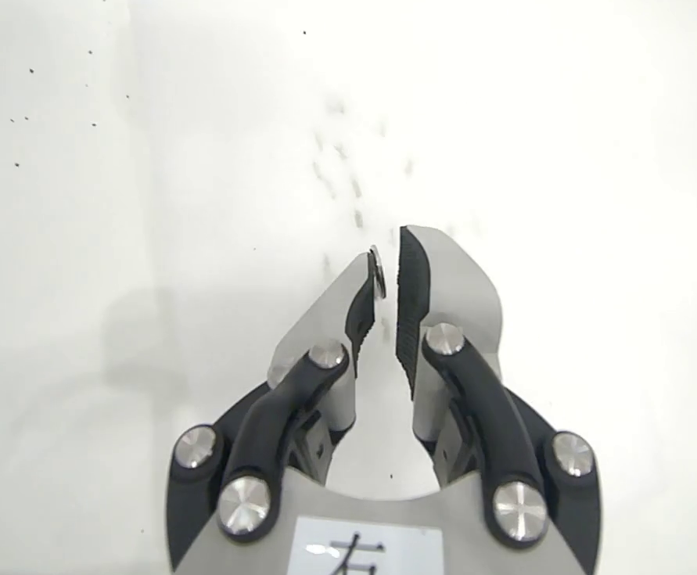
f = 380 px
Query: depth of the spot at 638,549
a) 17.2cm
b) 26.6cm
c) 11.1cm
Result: a) 17.2cm
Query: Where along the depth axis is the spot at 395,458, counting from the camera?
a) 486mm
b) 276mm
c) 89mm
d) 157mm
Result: d) 157mm
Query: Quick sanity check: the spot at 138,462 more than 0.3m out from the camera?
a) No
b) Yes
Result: a) No
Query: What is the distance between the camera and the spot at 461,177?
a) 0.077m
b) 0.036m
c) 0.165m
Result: c) 0.165m
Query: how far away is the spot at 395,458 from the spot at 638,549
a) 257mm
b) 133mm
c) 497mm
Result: b) 133mm
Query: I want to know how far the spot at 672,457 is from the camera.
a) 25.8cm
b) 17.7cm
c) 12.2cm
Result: b) 17.7cm
